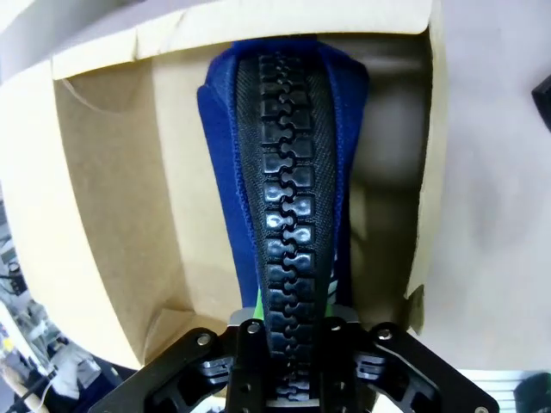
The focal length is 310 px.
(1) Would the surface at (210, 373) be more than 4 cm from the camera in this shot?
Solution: yes
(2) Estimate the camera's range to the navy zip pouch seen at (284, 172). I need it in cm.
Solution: about 7.6 cm
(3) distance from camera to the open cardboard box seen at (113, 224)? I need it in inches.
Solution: about 7.5 in
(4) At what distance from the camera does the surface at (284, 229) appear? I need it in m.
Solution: about 0.080 m
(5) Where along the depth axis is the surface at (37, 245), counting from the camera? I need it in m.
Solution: about 0.211 m
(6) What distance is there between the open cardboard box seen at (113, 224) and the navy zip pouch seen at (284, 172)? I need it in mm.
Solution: about 161 mm
